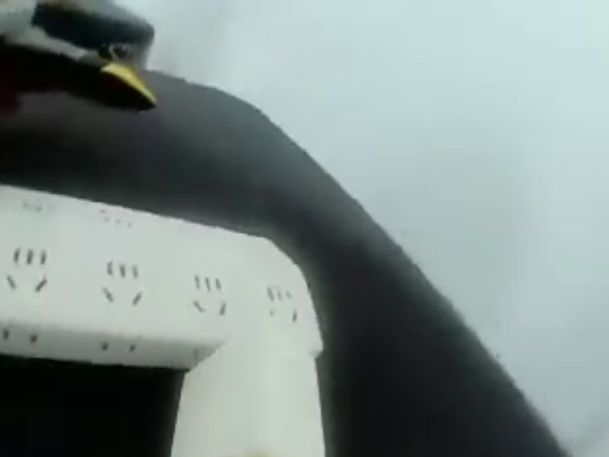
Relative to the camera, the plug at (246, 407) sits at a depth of 12 cm.
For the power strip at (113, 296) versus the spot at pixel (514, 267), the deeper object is the spot at pixel (514, 267).
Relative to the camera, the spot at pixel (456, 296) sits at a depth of 48 cm.
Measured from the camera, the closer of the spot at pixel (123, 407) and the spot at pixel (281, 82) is the spot at pixel (123, 407).
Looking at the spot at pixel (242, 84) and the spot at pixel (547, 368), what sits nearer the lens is the spot at pixel (547, 368).
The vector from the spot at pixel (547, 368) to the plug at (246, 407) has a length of 41 cm.
